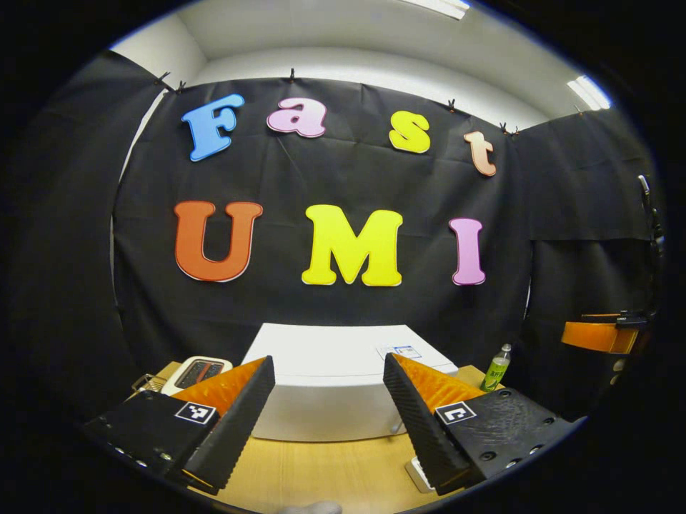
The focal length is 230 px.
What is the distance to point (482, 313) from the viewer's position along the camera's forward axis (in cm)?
79.1

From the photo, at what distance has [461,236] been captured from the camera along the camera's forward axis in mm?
773

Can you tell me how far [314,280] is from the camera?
680 mm

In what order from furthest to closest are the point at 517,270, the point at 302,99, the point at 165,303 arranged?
the point at 517,270 → the point at 302,99 → the point at 165,303

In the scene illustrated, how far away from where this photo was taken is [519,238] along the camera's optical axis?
0.785 metres

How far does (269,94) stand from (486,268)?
1173mm

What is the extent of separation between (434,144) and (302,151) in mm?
547

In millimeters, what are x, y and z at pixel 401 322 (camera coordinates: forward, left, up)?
(730, -200, -252)

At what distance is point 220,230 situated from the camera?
2.014 feet

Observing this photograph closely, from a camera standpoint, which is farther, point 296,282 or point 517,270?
point 517,270

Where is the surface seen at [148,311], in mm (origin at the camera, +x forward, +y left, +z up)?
(536, 648, -206)

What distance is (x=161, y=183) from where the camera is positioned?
0.547 m

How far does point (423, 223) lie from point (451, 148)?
441 millimetres

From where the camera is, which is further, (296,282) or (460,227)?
(460,227)

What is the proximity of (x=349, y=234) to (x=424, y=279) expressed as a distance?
1.032 ft

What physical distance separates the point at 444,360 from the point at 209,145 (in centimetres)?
95.7

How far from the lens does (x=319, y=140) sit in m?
0.688

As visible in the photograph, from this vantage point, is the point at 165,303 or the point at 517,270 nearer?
the point at 165,303

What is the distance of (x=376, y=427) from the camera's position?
31.7 cm

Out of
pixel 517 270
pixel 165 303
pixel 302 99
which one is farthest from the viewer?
pixel 517 270

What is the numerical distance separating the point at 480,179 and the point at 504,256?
1.279 feet

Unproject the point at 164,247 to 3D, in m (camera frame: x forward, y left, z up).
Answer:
(0.558, 0.560, 0.038)

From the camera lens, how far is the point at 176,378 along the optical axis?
30.0 centimetres
